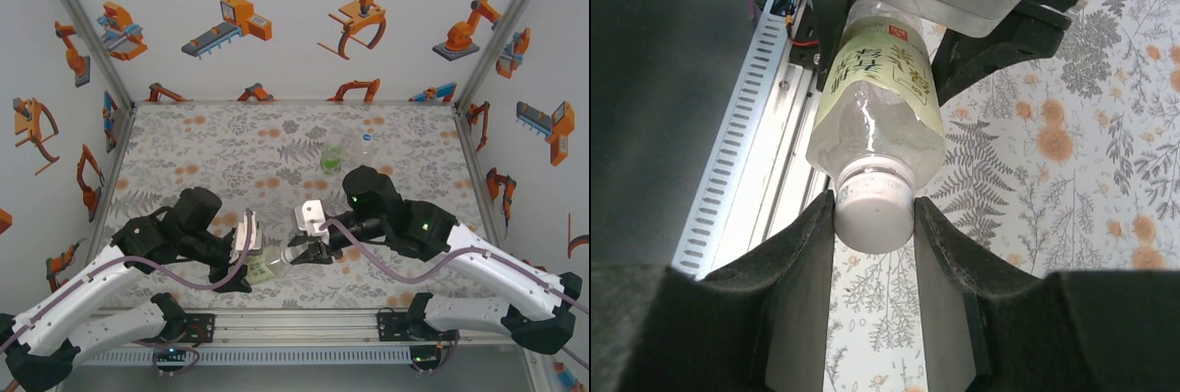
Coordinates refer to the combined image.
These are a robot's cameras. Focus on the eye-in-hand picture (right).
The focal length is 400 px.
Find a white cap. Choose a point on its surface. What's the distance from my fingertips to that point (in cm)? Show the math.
Where the fingertips would meet: pixel (875, 204), depth ≈ 14.9 cm
White cap: pixel (874, 200), depth ≈ 13.6 cm
Ahead = object depth - fingertip depth = 13.6 - 14.9 = -1.3 cm
Right of the fingertips ≈ 0.0 cm
Down from the fingertips ≈ -0.3 cm
Total distance = sqrt(ahead^2 + right^2 + down^2) = sqrt((-1.3)^2 + 0.0^2 + (-0.3)^2) = 1.3 cm
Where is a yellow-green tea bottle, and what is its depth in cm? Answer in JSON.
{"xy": [876, 79], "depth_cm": 17.1}
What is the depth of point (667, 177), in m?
0.424
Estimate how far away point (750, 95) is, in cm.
46.2
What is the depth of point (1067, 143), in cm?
49.0
